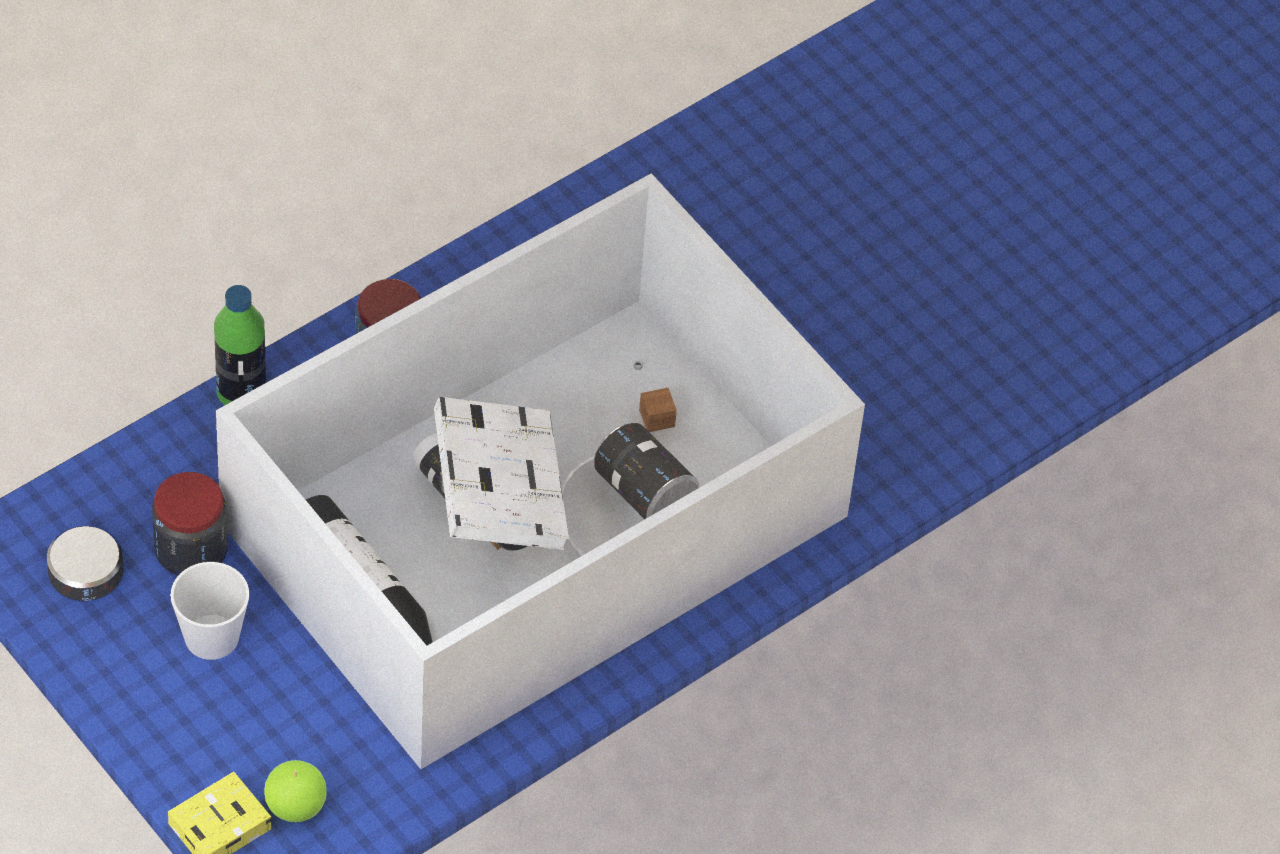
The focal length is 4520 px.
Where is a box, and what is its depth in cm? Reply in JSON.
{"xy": [220, 818], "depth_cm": 490.5}
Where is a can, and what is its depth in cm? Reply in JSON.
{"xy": [642, 469], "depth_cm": 509.2}
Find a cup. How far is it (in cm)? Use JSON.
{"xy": [210, 608], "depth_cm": 508.0}
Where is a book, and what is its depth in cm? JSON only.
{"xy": [500, 473], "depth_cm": 499.8}
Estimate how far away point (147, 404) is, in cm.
601.1
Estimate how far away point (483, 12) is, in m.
6.45
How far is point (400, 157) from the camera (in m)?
6.28
